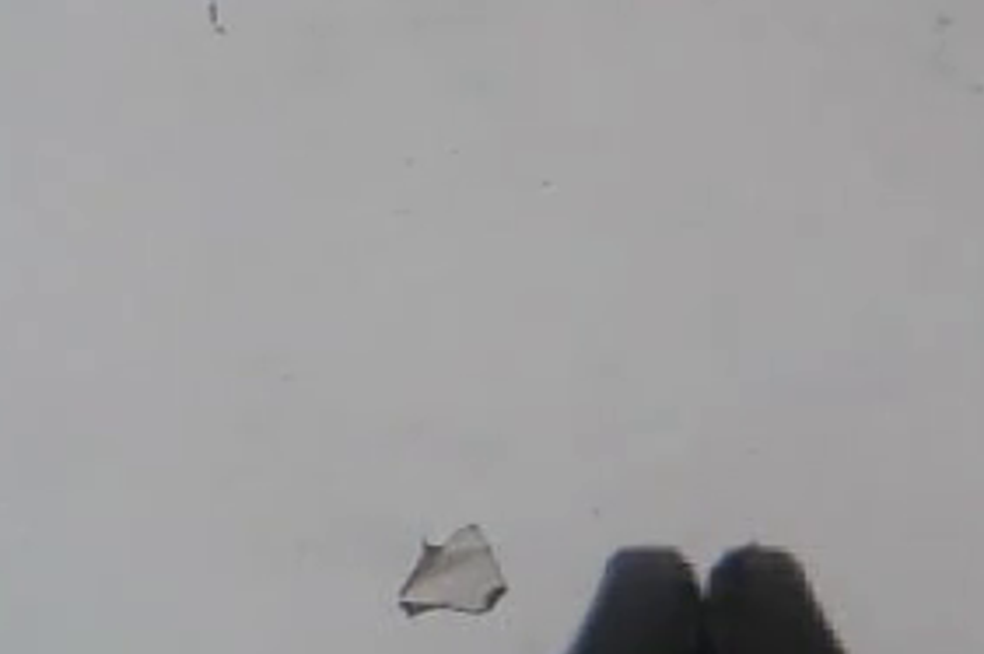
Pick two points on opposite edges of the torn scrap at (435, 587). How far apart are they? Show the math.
Real size ≈ 2.1 cm
Edges: (399, 604), (495, 561)
Size in pixels = √((495 - 399)² + (604 - 561)²) = 105 px
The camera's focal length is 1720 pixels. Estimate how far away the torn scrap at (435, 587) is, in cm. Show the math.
Depth = focal length · real size / size in pixels = 1720 · 2.1 / 105 = 34.4 cm
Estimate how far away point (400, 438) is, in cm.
38.0
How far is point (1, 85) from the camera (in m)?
0.462
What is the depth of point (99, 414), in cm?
37.6
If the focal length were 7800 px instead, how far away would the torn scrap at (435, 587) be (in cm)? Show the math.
Depth = focal length · real size / size in pixels = 7800 · 2.1 / 105 = 156.0 cm
